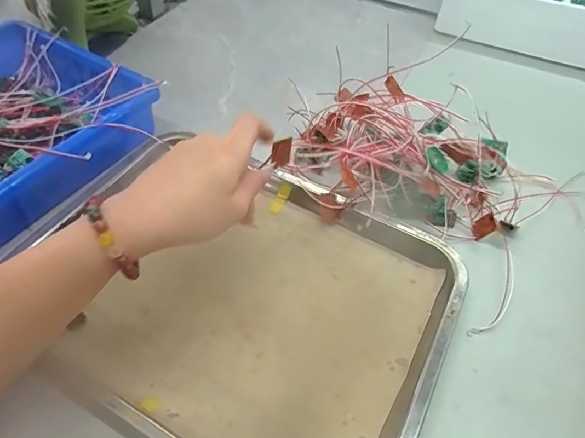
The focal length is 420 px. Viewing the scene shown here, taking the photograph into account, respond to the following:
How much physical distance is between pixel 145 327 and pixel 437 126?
13.45 inches

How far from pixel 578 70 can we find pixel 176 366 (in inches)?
27.35

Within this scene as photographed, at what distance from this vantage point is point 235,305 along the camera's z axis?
359mm

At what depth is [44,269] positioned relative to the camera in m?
0.254

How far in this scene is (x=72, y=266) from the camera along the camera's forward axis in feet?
0.827

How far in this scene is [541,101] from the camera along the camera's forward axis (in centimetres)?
58.1

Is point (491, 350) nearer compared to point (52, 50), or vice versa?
point (491, 350)

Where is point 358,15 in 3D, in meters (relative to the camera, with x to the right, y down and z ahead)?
(0.114, -0.350, 0.725)

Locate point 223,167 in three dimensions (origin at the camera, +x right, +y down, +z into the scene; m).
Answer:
(-0.045, -0.034, 0.277)

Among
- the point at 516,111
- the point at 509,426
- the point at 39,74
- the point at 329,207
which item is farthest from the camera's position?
the point at 516,111

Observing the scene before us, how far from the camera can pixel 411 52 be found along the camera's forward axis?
0.645 metres

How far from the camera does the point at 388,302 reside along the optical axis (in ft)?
1.207

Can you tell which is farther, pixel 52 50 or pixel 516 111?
pixel 516 111

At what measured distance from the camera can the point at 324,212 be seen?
41.1cm

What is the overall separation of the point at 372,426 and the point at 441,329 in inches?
3.65

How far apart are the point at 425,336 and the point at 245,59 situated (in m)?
0.468

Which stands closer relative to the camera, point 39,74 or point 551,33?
point 39,74

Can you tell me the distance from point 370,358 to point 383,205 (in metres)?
0.152

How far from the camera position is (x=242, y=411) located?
308mm

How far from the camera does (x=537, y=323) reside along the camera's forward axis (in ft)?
1.203

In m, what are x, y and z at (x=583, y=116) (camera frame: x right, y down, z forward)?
(0.391, -0.137, 0.566)

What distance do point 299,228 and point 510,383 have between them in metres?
0.221

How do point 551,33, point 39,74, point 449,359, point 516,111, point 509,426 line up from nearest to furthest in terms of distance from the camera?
point 509,426 < point 449,359 < point 39,74 < point 516,111 < point 551,33
